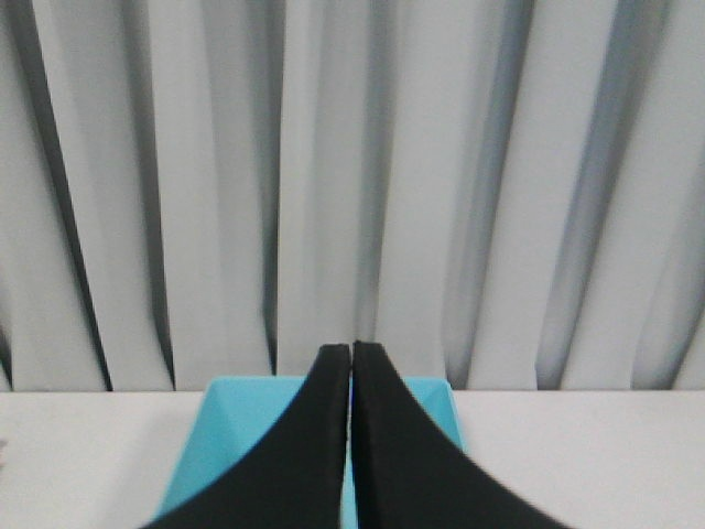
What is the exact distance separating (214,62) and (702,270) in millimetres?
574

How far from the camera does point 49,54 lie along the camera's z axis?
49.8 cm

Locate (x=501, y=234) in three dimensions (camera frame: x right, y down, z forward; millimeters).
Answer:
(167, -19, 594)

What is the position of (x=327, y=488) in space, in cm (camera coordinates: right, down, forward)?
(-0.2, 2.8, 6.4)

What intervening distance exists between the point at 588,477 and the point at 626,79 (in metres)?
0.405

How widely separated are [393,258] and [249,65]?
0.816 ft

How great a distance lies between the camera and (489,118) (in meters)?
0.567

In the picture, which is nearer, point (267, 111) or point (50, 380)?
point (267, 111)

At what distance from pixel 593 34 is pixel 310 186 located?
29.8 cm

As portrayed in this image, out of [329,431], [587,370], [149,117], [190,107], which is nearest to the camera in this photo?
[329,431]

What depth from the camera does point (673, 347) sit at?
0.676 meters

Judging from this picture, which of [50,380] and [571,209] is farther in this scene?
[50,380]

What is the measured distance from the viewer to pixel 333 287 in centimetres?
63.1

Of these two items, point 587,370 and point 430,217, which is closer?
point 430,217

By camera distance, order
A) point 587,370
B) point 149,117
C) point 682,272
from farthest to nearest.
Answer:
point 587,370
point 682,272
point 149,117

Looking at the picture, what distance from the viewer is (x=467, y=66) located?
0.510 m

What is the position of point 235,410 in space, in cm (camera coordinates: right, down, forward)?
(-11.6, 16.2, 55.5)

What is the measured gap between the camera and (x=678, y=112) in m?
0.521

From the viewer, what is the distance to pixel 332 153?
555 millimetres

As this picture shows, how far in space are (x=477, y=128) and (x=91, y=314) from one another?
495 millimetres

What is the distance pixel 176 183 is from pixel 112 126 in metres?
0.081

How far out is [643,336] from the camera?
0.665 metres

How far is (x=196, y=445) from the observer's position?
19.18 inches
